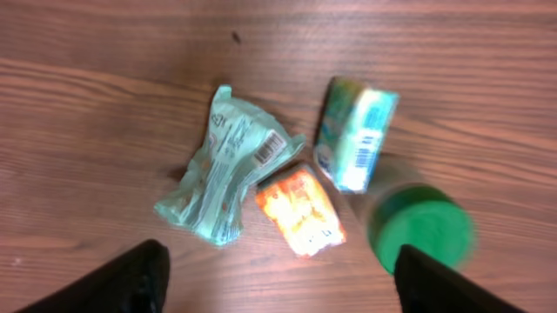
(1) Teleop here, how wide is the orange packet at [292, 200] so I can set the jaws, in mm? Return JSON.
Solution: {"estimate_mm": 50}
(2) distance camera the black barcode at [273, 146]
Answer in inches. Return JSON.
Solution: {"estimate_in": 8.5}
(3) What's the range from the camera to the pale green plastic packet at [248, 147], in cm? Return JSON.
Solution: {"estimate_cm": 21.5}
